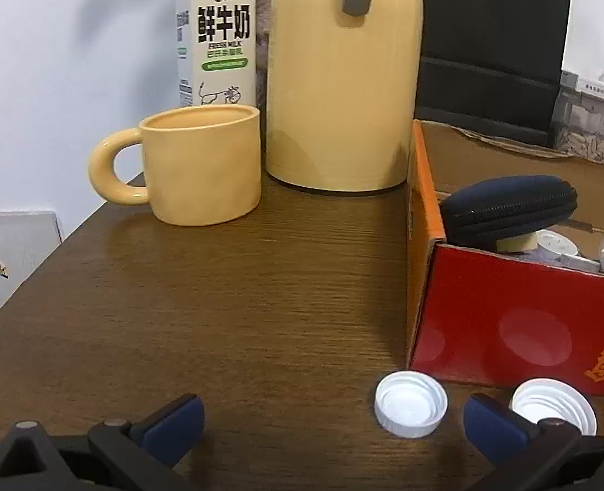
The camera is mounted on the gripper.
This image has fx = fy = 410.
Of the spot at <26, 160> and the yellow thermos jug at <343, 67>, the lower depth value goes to the yellow thermos jug at <343, 67>.
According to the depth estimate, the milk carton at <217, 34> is 385 mm from the camera.
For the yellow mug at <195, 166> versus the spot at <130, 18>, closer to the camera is the yellow mug at <195, 166>.
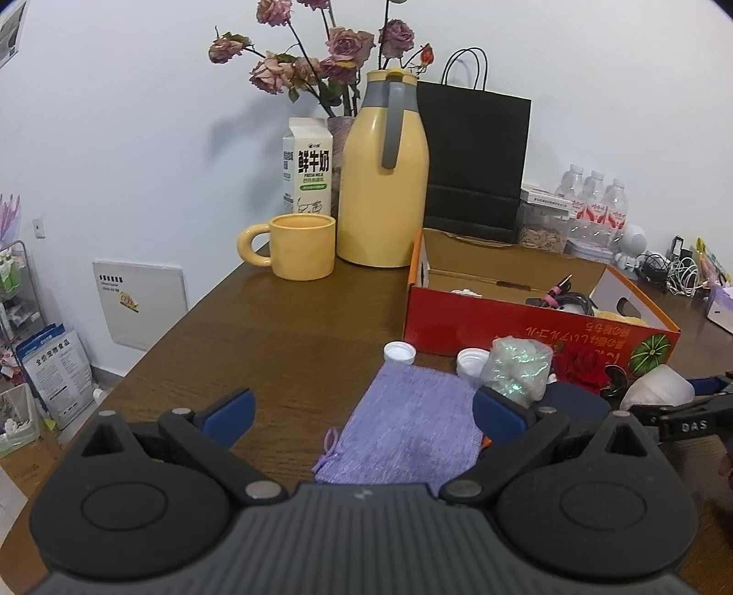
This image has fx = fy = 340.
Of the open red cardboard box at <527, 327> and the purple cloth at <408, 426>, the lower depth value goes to the purple cloth.
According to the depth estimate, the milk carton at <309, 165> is 553 mm from the camera.
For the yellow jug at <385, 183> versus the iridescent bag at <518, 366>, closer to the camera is the iridescent bag.
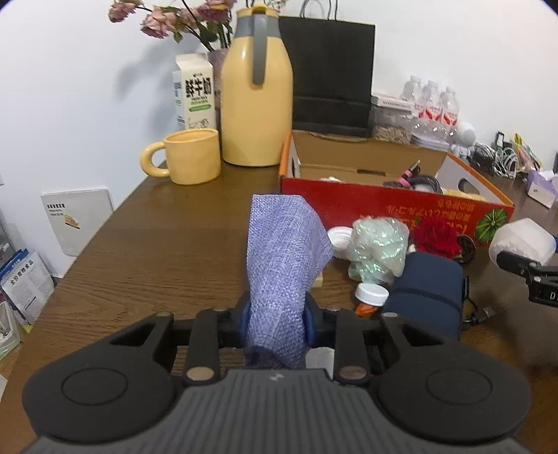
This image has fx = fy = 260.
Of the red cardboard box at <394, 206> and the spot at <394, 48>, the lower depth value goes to the red cardboard box at <394, 206>.
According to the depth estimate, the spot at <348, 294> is 227 mm from the camera.
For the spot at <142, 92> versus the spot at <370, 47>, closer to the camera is the spot at <370, 47>.
